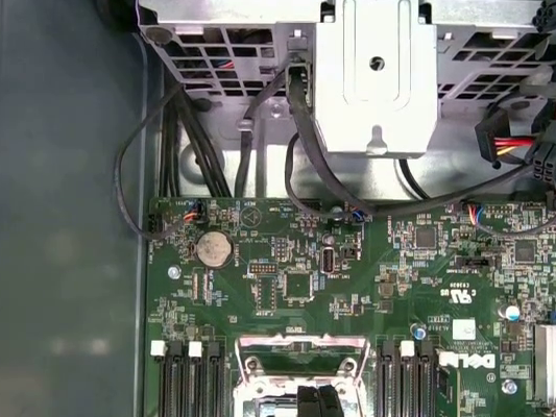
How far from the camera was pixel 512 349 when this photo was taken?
0.227 metres

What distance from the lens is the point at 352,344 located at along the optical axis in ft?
0.765

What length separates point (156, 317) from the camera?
240 millimetres

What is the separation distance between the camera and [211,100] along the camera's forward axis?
26.4 centimetres

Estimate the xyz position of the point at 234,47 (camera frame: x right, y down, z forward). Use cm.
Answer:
(-2.0, -7.4, 19.3)

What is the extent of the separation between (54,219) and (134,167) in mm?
78

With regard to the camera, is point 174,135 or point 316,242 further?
point 174,135

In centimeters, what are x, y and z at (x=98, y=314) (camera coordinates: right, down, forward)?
(-8.3, 4.9, 19.1)

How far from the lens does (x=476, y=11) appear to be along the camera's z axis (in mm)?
166

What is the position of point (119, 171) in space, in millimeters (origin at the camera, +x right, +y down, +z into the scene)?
(-78, -18, 208)

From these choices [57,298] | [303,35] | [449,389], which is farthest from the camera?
[449,389]

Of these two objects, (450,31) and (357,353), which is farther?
(357,353)

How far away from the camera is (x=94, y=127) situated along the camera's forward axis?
0.618ft

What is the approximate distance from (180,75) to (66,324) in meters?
0.137

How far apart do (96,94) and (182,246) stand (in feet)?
0.309

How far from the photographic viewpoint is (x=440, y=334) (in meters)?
0.231

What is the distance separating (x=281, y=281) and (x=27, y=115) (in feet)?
0.488

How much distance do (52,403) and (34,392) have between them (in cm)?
1.4

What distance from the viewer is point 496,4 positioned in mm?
166

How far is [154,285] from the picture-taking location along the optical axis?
24.2 centimetres

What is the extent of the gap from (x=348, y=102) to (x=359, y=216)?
0.075 m

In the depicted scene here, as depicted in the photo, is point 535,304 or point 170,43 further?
point 535,304

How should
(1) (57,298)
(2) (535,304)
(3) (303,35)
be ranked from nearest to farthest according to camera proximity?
(1) (57,298) < (3) (303,35) < (2) (535,304)
